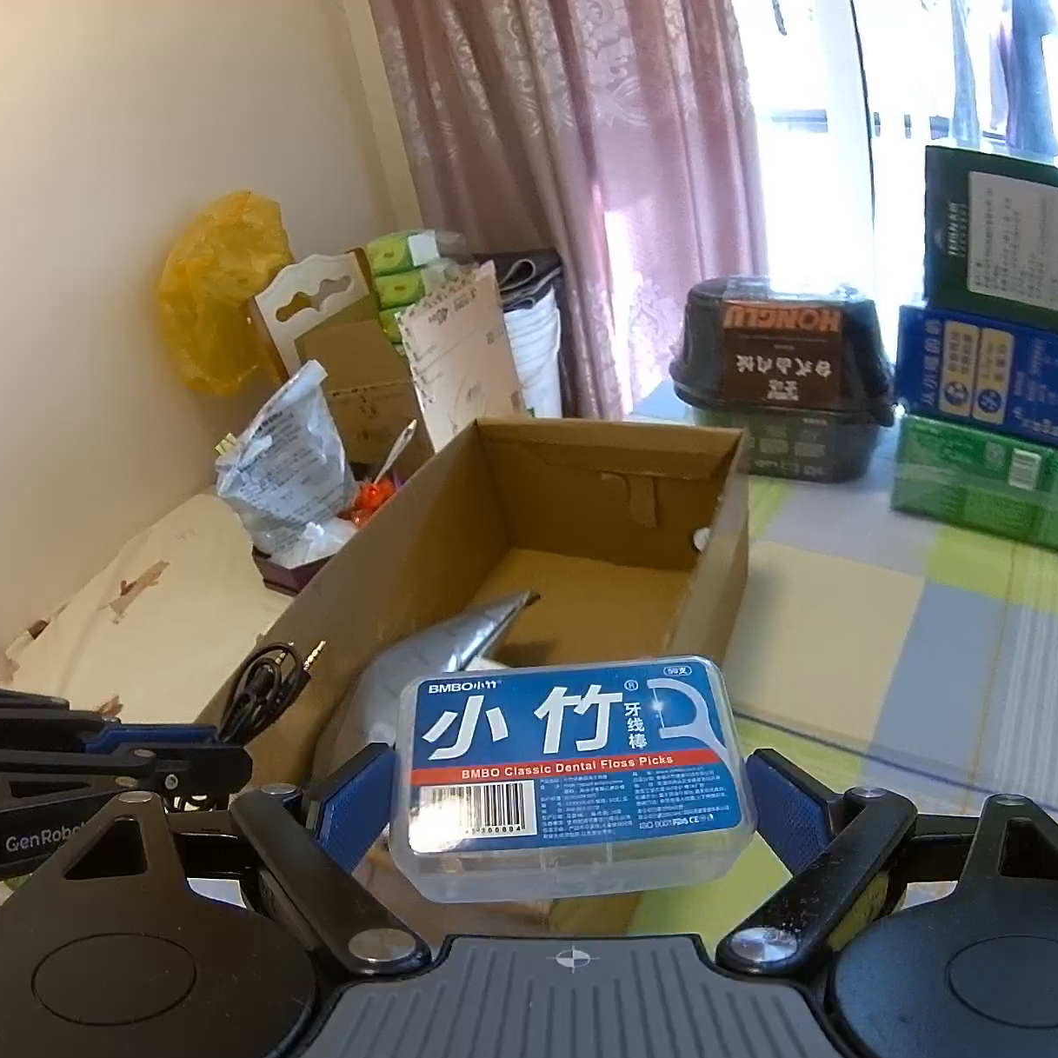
> After mirroring the image top-to-bottom, is the cardboard box at (713, 555) on the left or right side?
right
> In a vertically flipped version of this photo, is the cardboard box at (713, 555) on the right or left?
right
